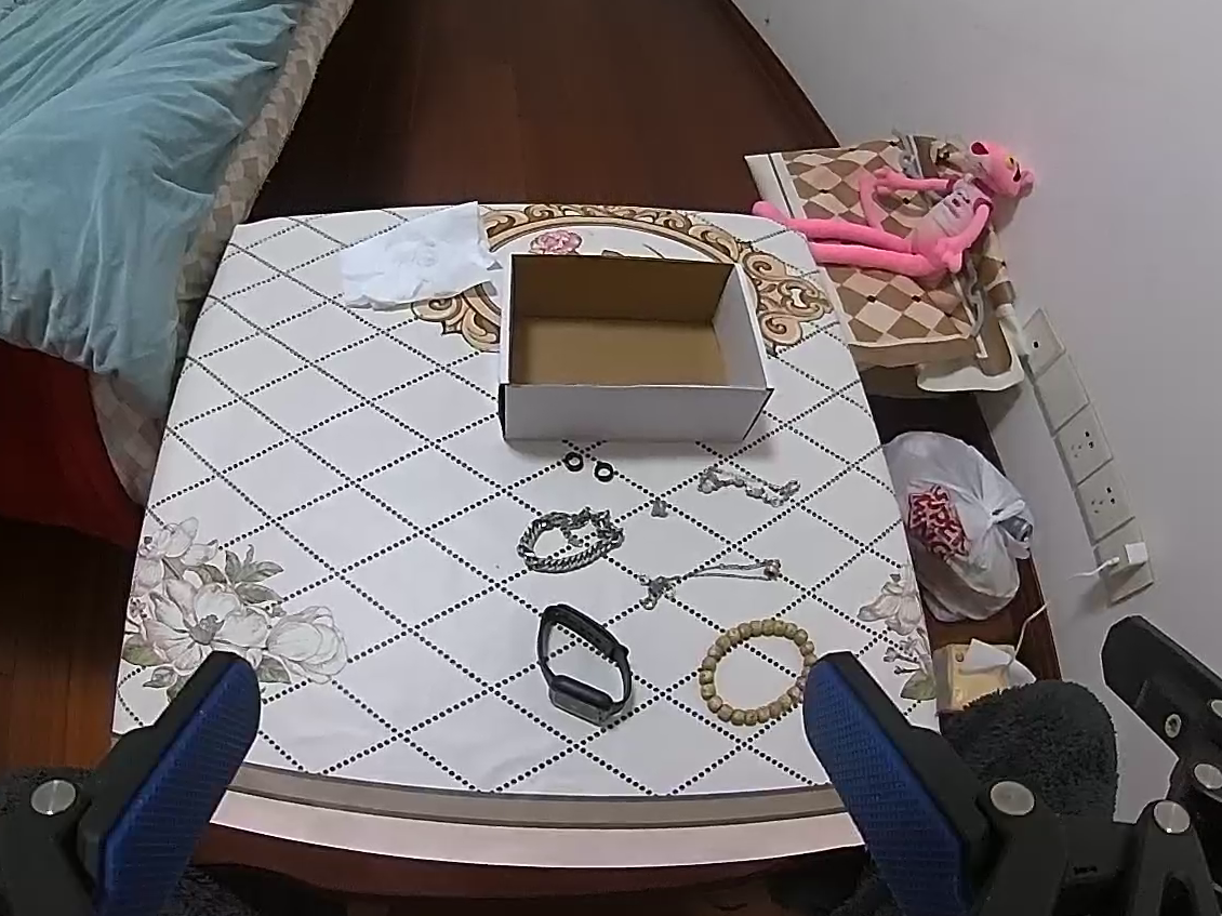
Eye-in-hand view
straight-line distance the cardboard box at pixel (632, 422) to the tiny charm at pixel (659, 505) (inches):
2.4
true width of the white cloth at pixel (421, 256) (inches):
5.2
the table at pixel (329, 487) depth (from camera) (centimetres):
45.7
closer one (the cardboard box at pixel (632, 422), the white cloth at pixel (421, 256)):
cardboard box
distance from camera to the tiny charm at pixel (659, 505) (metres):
0.456
